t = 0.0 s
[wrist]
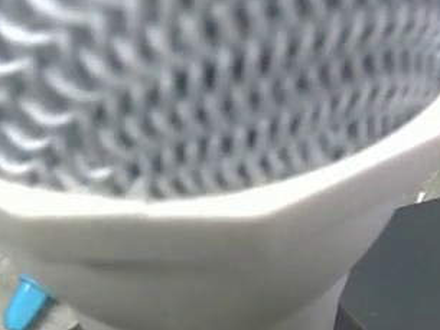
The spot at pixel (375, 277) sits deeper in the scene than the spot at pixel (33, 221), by 40.7 cm.
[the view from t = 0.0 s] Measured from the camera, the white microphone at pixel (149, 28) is 4.7 cm away.
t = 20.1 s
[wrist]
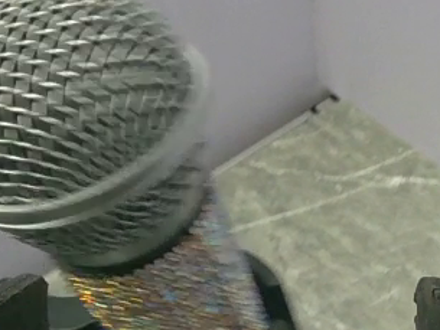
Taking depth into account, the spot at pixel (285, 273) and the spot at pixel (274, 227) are 5.6 cm apart.
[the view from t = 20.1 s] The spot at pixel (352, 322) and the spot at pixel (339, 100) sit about 31.0 cm from each other.
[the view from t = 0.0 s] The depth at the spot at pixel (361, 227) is 6.2 cm.
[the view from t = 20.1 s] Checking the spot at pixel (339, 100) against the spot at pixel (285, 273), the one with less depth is the spot at pixel (285, 273).
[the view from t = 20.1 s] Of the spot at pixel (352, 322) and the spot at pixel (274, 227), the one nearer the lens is the spot at pixel (352, 322).
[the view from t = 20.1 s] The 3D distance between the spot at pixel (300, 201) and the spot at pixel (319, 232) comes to 4.6 cm.
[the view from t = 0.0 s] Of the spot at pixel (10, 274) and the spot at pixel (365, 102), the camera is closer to the spot at pixel (365, 102).
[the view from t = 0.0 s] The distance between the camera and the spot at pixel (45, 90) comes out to 4.9 cm.
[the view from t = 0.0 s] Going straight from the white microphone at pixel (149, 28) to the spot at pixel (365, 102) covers 2.0 cm.
